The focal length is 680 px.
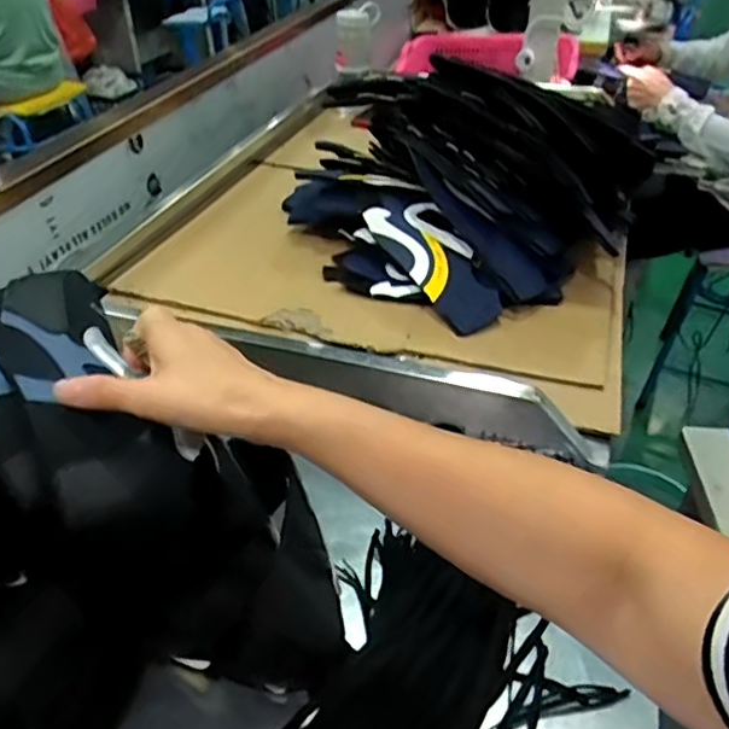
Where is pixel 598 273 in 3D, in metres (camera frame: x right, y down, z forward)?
(0.318, -0.124, 0.918)

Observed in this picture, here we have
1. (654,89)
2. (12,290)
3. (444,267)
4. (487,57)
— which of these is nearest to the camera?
(12,290)

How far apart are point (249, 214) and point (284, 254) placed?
6.06 inches

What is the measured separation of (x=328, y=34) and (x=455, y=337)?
0.981m

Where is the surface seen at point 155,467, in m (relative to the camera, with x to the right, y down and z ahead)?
(-0.129, 0.063, 0.417)

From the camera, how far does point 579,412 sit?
714 mm

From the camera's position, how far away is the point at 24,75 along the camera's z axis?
2362 mm

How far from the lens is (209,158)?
3.841 ft

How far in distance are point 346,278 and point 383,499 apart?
0.540 m

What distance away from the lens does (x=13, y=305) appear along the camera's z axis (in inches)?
17.75

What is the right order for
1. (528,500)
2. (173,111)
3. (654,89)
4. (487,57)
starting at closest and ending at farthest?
(528,500) → (173,111) → (654,89) → (487,57)

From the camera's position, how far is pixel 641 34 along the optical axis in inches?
64.79

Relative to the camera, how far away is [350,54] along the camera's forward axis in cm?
139.4

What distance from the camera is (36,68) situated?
2.449m

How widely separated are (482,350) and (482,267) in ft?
0.428

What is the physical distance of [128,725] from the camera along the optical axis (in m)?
0.479

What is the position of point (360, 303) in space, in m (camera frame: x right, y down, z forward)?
(-0.005, -0.076, 0.836)

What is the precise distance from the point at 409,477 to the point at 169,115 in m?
0.869

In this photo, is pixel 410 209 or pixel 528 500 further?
pixel 410 209

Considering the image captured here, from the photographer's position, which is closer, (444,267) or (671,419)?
(444,267)

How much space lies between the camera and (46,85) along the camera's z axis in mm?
2509

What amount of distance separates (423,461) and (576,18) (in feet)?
7.102

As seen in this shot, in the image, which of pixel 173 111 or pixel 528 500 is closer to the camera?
pixel 528 500
